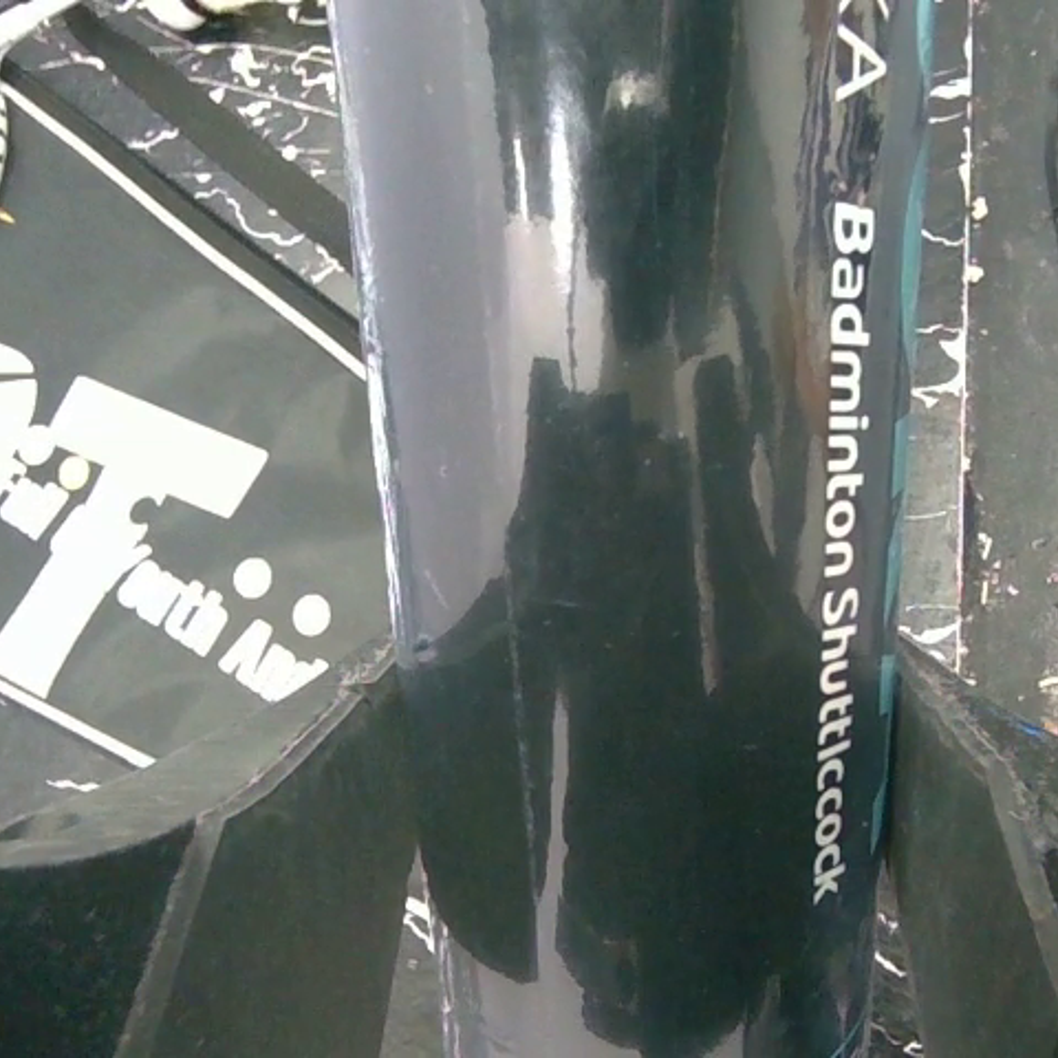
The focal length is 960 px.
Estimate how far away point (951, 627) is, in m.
0.279
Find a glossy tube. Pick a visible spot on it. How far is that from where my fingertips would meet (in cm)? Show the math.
Where the fingertips would meet: pixel (651, 652), depth ≈ 14.9 cm
Glossy tube: pixel (640, 164), depth ≈ 8.6 cm
Forward = object depth - fingertip depth = 8.6 - 14.9 = -6.3 cm
Right of the fingertips ≈ 0.0 cm
Down from the fingertips ≈ -5.1 cm
Total distance = sqrt(forward^2 + right^2 + down^2) = sqrt((-6.3)^2 + 0.0^2 + (-5.1)^2) = 8.1 cm
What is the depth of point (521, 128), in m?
0.086
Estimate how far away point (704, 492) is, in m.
0.094
